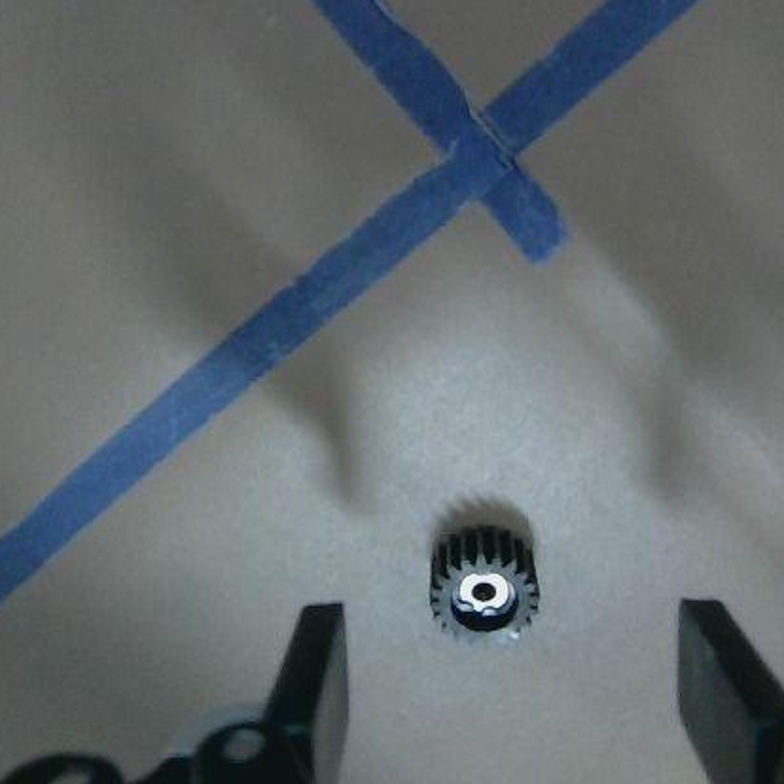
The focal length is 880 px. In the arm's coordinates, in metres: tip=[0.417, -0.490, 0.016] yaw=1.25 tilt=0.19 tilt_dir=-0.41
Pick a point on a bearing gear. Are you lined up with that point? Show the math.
Bearing gear: pixel (487, 588)
Where the gripper would land: (507, 603)
Gap right in the image ≈ -0.004 m
Gap up in the image ≈ 0.003 m
Image right, in the arm's axes = (cos(yaw), sin(yaw)) = (cos(1.25), sin(1.25)) = (0.315, 0.949)
Image up, in the arm's axes = (-sin(yaw), cos(yaw)) = (-0.949, 0.315)
Move = gap right · image right + gap up · image up = -0.004 · (0.315, 0.949) + 0.003 · (-0.949, 0.315) = (-0.004, -0.003) m
Target = tip + move = (0.417, -0.490) + (-0.004, -0.003) = (0.413, -0.493) m
Length of the move = √((-0.004)² + (-0.003)²) = 0.005 m
Lined up (within 0.02 m)? 0.005 < 0.02, so yes
